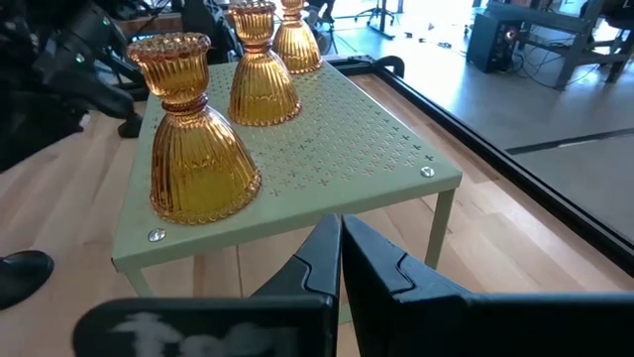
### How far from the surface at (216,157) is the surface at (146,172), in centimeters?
8.0 cm.

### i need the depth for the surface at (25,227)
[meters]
0.382 m.

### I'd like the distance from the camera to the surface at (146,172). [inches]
8.9 in.

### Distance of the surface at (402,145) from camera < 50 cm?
Yep.

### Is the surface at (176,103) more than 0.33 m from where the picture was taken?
Nope.

